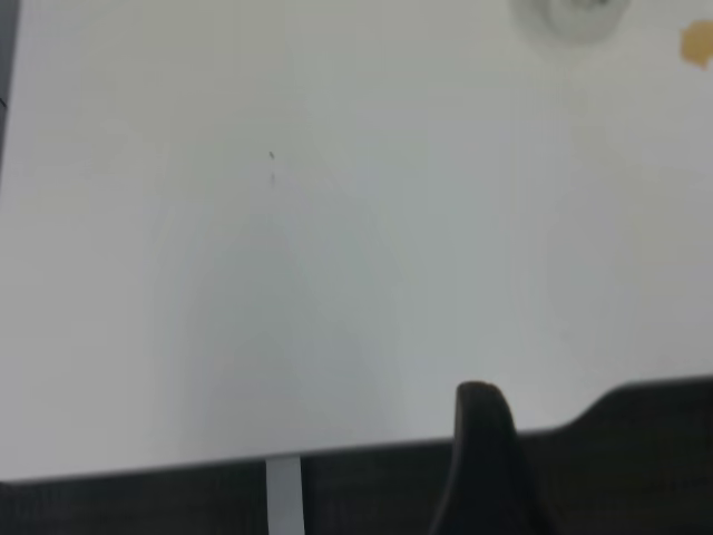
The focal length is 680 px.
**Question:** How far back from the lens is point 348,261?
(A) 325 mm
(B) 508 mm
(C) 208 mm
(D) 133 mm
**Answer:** B

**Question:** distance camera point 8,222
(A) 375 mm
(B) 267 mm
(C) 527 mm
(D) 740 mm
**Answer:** C

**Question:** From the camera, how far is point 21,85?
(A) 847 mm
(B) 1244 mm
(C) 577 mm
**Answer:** C

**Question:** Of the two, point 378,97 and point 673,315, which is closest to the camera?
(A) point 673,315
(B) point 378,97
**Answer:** A

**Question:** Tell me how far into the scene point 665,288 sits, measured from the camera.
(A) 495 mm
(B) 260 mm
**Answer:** A

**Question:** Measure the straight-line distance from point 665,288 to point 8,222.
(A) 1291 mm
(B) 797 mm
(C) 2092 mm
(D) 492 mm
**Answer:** D

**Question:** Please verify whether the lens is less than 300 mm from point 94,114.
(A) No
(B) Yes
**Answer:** A

